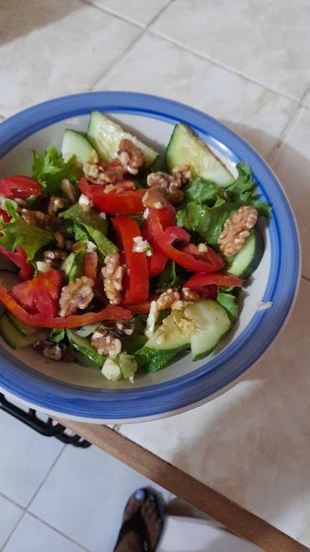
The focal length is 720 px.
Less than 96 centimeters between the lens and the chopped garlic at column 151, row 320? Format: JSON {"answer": true}
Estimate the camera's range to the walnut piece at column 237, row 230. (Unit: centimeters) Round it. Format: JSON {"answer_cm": 42}
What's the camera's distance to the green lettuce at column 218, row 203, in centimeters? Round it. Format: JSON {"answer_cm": 43}
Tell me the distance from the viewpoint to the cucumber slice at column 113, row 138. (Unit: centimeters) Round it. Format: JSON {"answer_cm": 45}
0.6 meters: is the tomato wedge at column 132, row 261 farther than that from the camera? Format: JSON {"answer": false}
